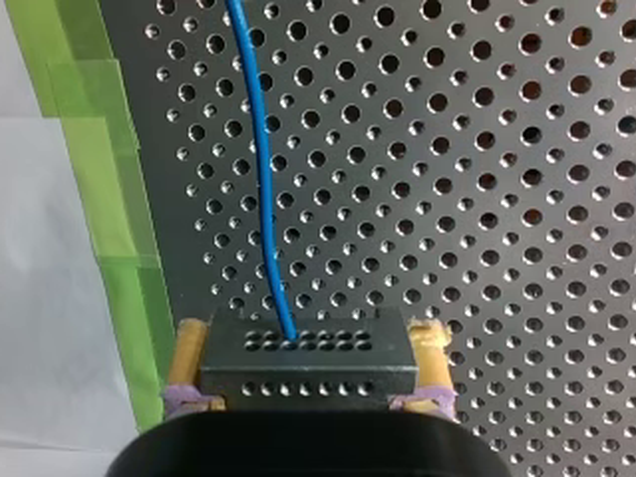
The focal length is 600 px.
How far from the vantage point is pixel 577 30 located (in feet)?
0.883

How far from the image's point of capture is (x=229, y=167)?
310 millimetres

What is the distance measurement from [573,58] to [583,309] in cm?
12.4

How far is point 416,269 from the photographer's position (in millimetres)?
314

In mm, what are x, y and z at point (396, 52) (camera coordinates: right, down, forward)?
(35, -83, 273)

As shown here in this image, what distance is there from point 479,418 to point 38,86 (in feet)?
0.991

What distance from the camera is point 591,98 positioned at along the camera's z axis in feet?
0.877

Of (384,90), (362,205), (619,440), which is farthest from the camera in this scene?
(619,440)

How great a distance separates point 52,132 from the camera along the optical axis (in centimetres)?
32.1

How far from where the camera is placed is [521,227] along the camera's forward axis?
0.970 feet

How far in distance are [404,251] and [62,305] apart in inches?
8.54

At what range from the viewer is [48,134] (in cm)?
32.2

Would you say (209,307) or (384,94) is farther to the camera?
(209,307)

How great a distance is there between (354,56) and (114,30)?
11.8cm

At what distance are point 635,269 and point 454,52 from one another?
0.137 metres

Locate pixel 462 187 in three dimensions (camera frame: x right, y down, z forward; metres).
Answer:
(0.070, -0.025, 0.293)

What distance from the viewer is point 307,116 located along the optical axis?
300 millimetres

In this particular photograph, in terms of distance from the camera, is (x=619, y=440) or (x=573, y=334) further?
(x=619, y=440)

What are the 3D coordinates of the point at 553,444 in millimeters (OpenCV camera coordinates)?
(134, 117, 343)

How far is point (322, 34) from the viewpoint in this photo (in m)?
0.276

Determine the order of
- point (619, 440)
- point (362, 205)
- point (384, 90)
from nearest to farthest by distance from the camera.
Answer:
point (384, 90) → point (362, 205) → point (619, 440)

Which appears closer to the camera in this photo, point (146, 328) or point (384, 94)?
point (384, 94)

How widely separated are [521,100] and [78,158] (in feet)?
0.746
